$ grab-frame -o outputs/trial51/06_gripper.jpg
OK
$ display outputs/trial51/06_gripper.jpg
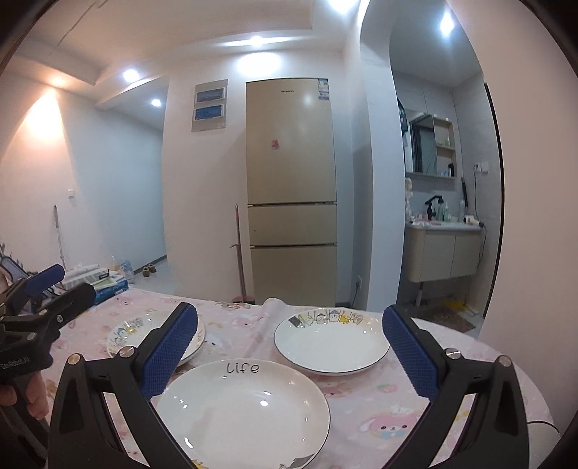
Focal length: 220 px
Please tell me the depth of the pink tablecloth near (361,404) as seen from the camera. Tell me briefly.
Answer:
Estimated at 0.22m.
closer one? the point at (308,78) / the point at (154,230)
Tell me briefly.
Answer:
That's the point at (308,78).
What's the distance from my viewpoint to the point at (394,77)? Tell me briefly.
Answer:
1.52m or so.
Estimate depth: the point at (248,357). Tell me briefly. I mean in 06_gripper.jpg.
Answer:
The camera is 0.33m from the point at (248,357).
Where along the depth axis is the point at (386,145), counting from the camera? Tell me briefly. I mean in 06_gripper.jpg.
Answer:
Around 1.25m.
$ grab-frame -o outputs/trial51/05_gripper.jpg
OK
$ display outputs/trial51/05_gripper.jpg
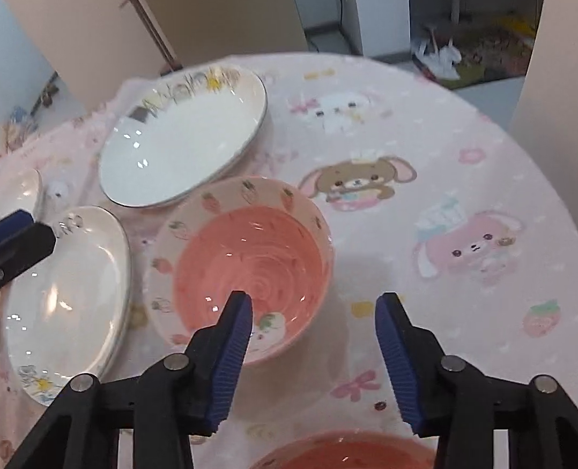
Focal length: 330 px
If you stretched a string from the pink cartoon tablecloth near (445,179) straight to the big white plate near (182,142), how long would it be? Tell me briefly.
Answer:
~0.27m
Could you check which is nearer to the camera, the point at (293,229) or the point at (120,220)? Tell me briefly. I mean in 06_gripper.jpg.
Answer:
The point at (293,229), it seems.
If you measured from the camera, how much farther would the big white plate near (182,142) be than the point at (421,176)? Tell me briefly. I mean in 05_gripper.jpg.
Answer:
Just about 0.09m.
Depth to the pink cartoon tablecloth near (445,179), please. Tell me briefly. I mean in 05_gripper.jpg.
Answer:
It's 0.24m away.
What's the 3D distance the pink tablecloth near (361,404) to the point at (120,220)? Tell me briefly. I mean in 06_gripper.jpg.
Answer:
Best guess: 3.34m.
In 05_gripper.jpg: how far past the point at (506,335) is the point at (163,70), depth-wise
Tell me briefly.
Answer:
The gap is 1.42m.
